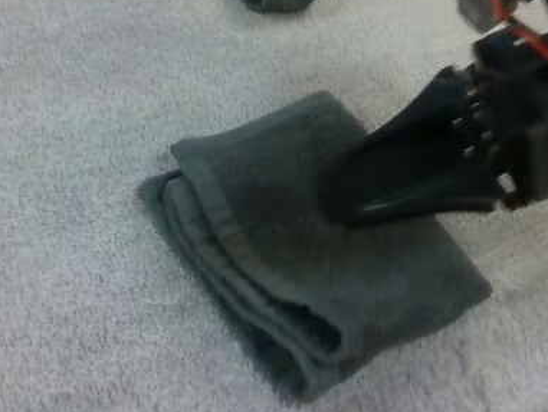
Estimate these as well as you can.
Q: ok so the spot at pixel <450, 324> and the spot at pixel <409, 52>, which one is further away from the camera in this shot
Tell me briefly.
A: It would be the spot at pixel <409, 52>.
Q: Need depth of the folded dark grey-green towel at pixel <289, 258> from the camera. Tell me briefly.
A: The depth is 15.8 inches.
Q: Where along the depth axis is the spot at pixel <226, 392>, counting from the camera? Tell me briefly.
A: 14.3 inches or so.
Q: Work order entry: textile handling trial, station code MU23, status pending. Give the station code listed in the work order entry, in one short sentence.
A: The station code is MU23.
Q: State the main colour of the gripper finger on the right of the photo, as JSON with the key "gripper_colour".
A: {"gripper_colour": "black"}
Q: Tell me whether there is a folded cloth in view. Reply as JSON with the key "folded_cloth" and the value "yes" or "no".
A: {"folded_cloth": "yes"}
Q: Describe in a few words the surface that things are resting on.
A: a pale, fuzzy fabric surface
